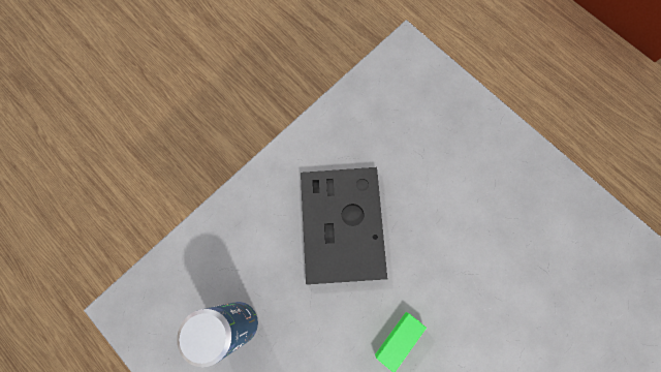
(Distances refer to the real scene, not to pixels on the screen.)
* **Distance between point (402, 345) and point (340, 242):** 0.144 metres
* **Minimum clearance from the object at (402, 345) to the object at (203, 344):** 0.151 metres
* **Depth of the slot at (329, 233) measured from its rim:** 0.013 metres
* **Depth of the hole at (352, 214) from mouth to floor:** 0.013 metres
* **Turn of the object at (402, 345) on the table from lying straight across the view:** 51°
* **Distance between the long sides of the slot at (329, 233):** 0.012 metres
